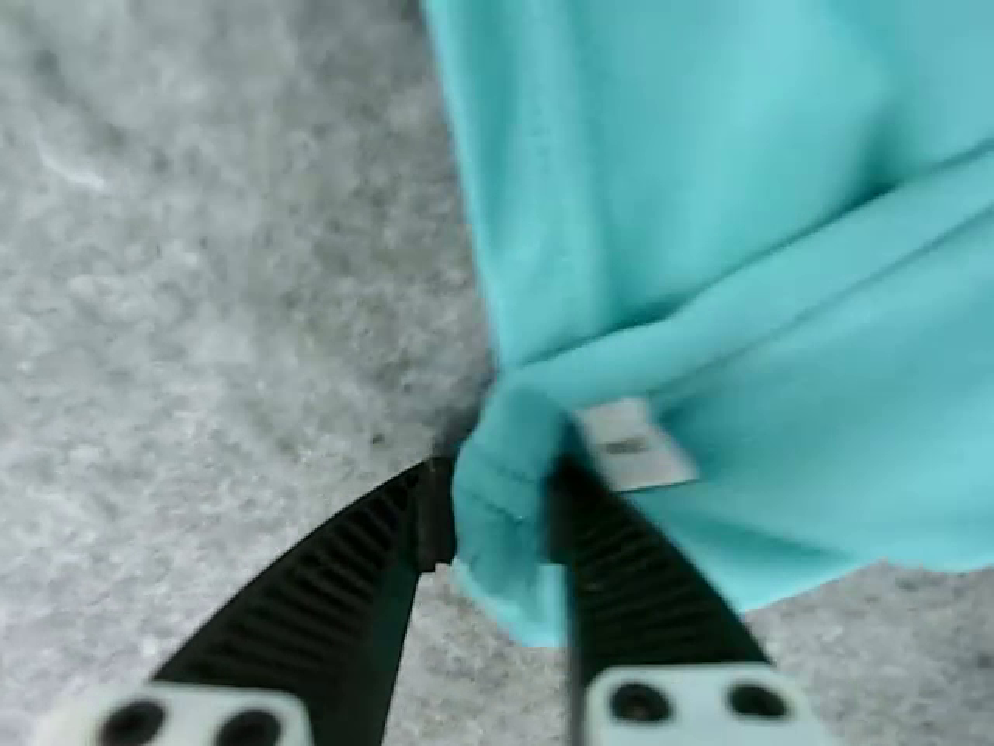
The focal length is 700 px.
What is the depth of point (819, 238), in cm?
9.2
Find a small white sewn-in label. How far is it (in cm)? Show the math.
Location: (637, 457)
Endpoints: (593, 460), (667, 435)
Size in pixels = √((667 - 593)² + (460 - 435)²) = 78 px
True size ≈ 1.2 cm
Distance = focal length × true size / size in pixels = 700 × 1.2 / 78 = 10.8 cm
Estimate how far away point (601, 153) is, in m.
0.09
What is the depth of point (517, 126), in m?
0.08
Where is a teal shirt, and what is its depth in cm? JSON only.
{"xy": [730, 198], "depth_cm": 9.0}
